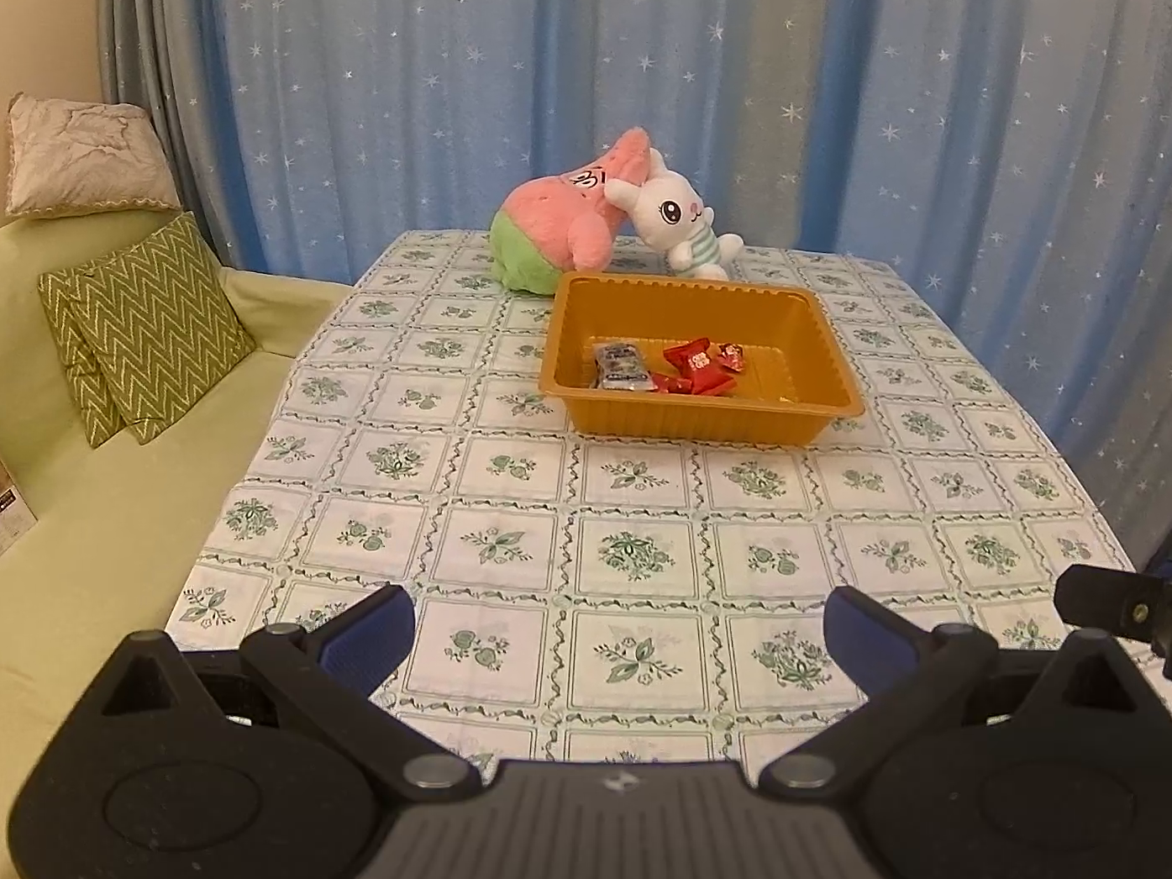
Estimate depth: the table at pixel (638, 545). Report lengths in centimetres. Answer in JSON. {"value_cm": 44.7}
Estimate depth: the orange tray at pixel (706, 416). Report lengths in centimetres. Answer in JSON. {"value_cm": 51.4}
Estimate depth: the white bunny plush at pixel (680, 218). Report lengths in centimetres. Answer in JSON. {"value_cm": 71.5}
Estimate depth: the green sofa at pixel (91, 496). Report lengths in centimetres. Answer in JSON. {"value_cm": 82.2}
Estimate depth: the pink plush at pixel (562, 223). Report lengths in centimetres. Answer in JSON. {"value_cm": 67.7}
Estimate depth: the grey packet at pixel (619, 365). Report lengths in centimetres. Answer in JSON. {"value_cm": 54.3}
